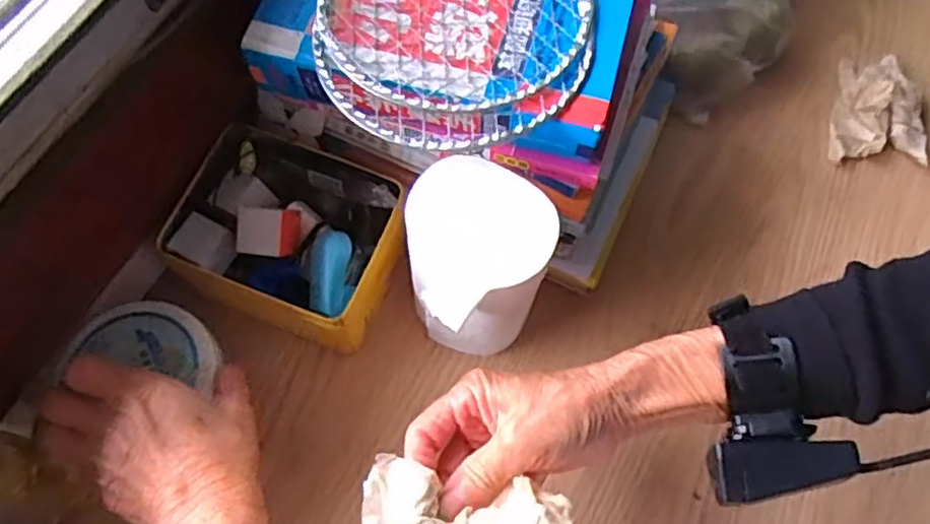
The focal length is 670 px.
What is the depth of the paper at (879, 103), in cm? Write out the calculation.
Edge pixels: (841, 59), (929, 164)
Real size ≈ 11.7 cm
Size in pixels = sqrt((929 - 841)^2 + (164 - 59)^2) = 137 px
Distance from the camera = focal length * real size / size in pixels = 670 * 11.7 / 137 = 57.2 cm
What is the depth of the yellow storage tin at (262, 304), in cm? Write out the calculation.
Edge pixels: (182, 193), (390, 278)
Real size ≈ 16.1 cm
Size in pixels = sqrt((390 - 182)^2 + (278 - 193)^2) = 225 px
Distance from the camera = focal length * real size / size in pixels = 670 * 16.1 / 225 = 47.9 cm
